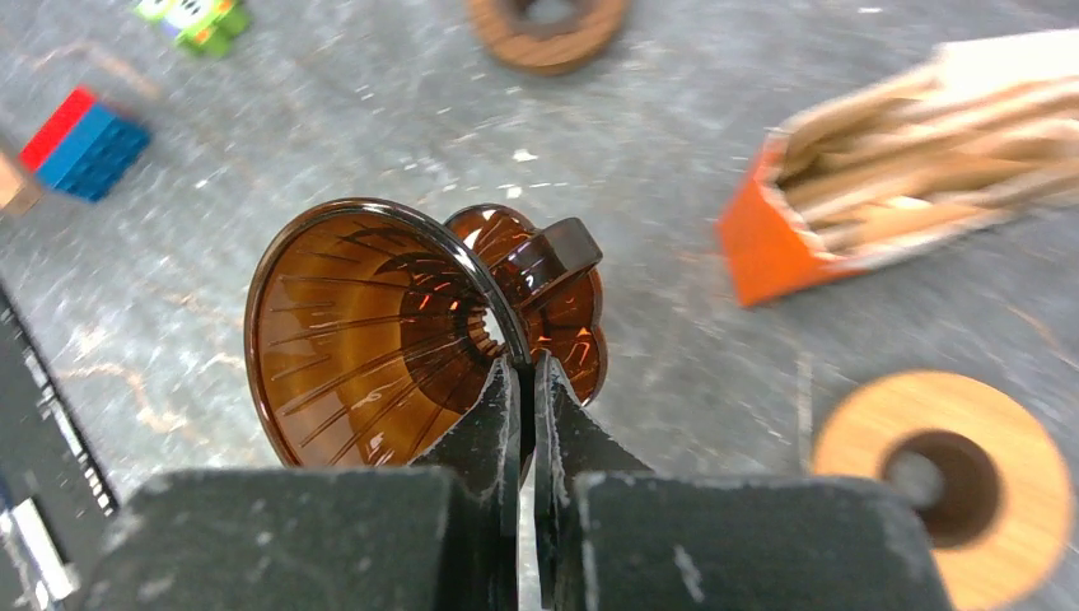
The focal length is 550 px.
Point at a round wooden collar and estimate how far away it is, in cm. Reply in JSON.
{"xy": [549, 50], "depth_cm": 33.3}
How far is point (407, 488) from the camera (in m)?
0.033
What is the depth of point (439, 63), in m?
0.370
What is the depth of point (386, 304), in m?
0.200
